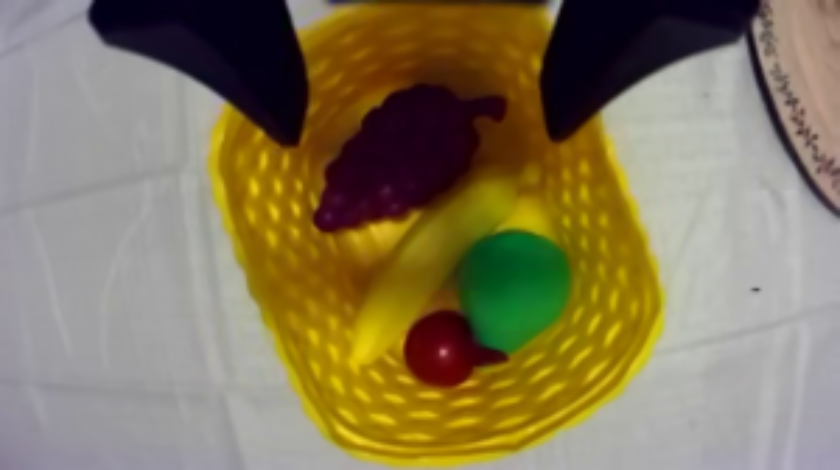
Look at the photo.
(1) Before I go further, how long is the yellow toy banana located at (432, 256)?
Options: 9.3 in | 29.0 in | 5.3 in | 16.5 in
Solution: 5.3 in
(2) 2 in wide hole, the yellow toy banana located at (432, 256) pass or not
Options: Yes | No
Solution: Yes
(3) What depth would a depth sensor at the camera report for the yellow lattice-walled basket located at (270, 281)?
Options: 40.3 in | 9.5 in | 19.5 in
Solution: 9.5 in
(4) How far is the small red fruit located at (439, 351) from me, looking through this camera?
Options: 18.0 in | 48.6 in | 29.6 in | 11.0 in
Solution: 11.0 in
